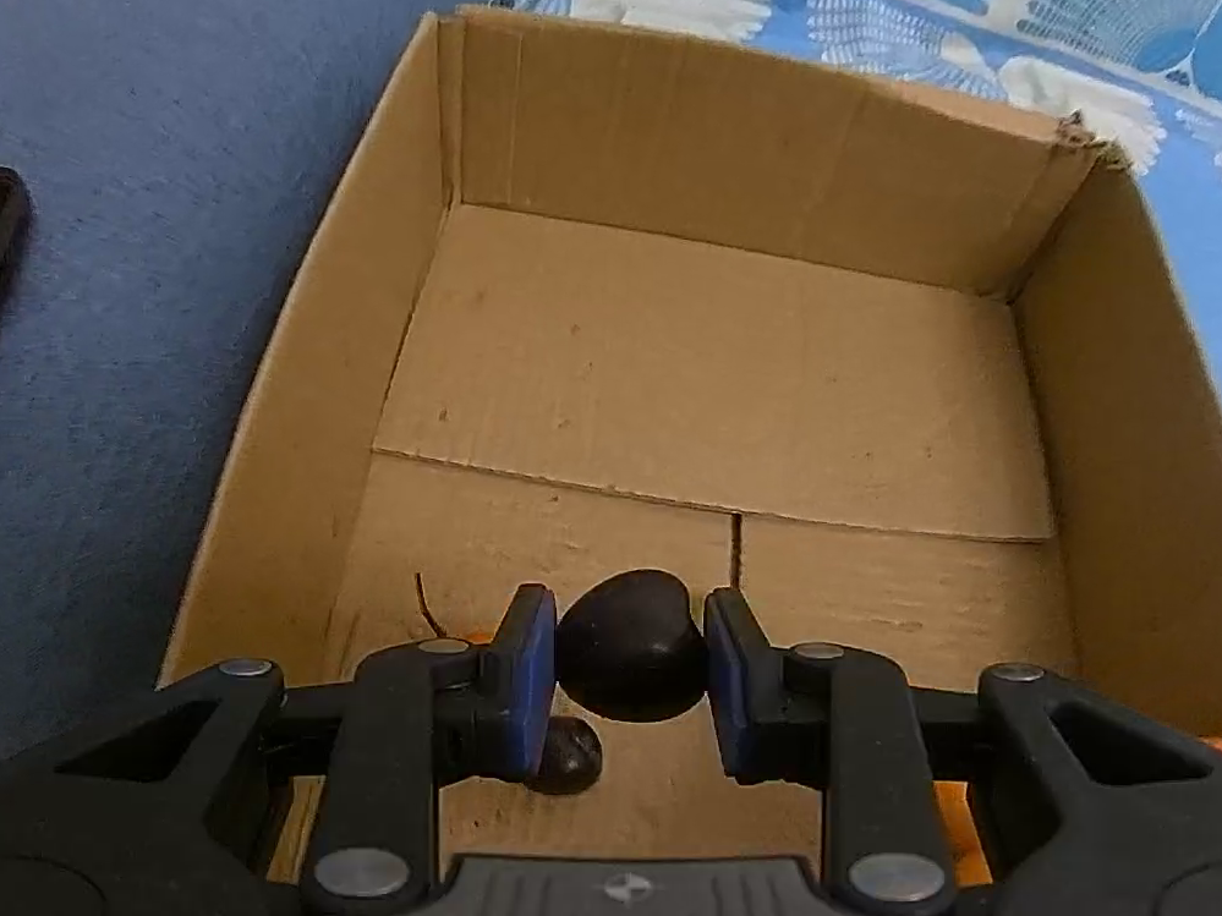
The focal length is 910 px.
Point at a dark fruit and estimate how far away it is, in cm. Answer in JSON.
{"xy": [631, 658], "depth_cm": 14.0}
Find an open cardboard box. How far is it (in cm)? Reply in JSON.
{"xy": [1125, 351], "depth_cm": 30.5}
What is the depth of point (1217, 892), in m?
0.049
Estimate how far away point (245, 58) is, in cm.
27.4
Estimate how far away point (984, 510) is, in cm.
33.4
